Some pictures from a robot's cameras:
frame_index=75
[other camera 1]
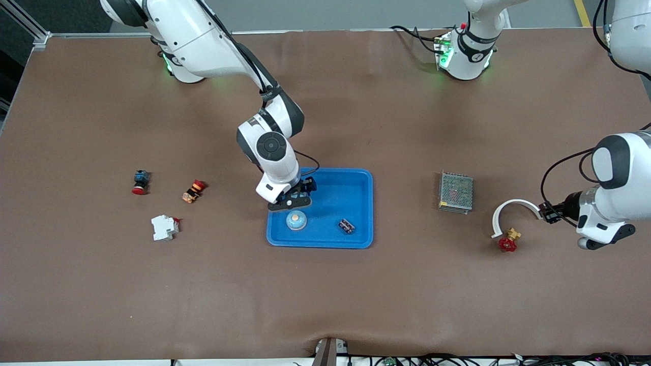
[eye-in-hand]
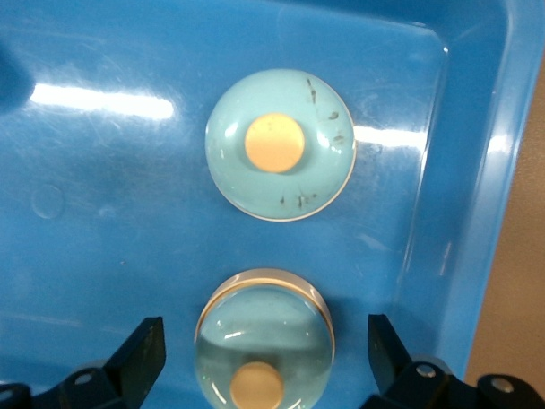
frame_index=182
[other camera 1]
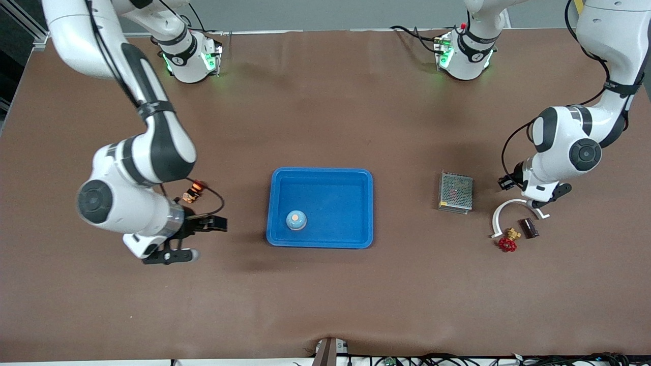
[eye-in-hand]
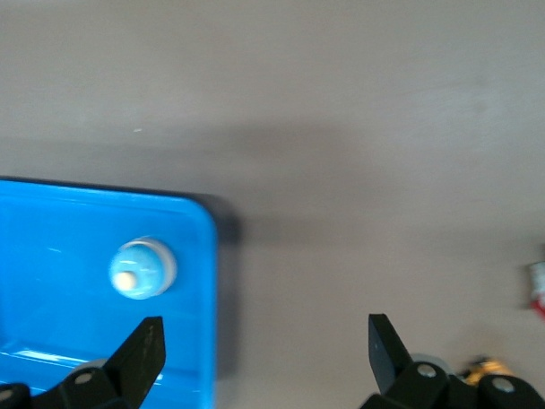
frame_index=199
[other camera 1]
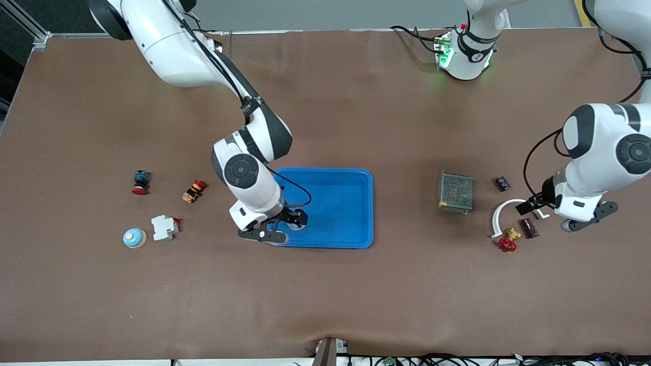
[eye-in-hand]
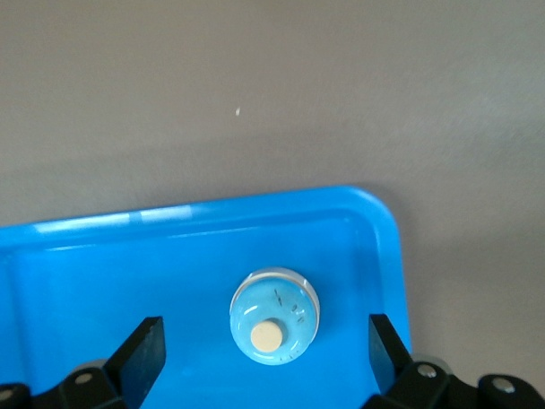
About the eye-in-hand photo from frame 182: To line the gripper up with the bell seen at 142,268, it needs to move 13.5 centimeters to the left.
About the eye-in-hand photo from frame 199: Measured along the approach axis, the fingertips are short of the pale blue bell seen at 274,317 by 5.2 centimeters.
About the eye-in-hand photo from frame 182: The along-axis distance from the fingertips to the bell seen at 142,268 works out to 18.1 centimeters.
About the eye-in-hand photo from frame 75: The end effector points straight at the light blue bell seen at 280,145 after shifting 0.8 centimeters to the right and 8.1 centimeters up.
